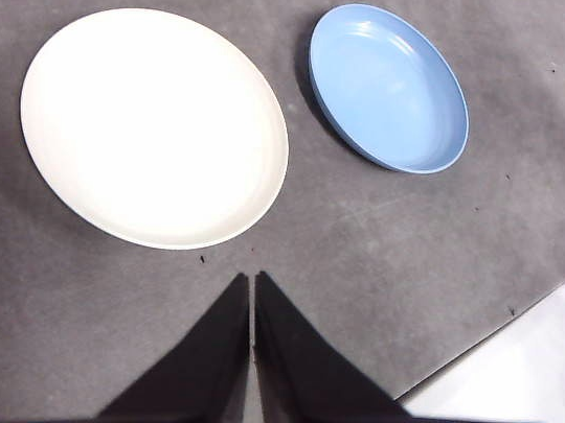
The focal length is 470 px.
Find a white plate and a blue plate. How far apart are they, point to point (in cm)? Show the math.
White plate: at (153, 126), depth ≈ 37.1 cm
Blue plate: at (388, 88), depth ≈ 51.8 cm
Gap across the image ≈ 23.2 cm
Depth gap = 51.8 - 37.1 = 14.7 cm
Total distance = √(gap across the image² + depth gap²) = √(23.2² + 14.7²) = 27.5 cm
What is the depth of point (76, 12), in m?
0.390
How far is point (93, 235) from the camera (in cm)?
32.5
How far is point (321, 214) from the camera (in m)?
0.417
